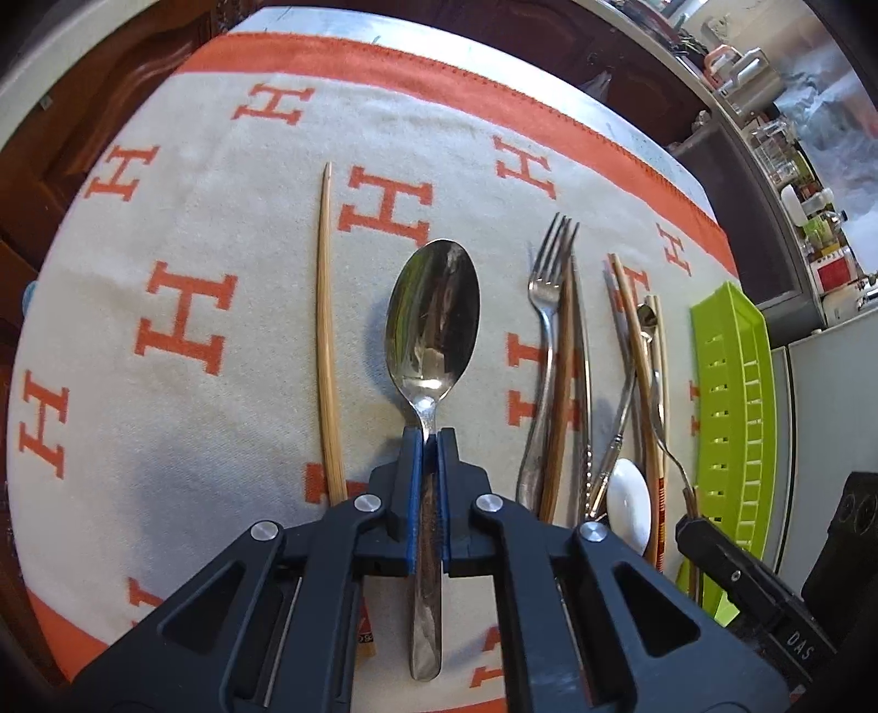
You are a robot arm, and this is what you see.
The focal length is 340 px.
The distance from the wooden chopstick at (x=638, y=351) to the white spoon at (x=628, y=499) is 8.7 cm.
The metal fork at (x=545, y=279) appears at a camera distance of 17.6 cm.
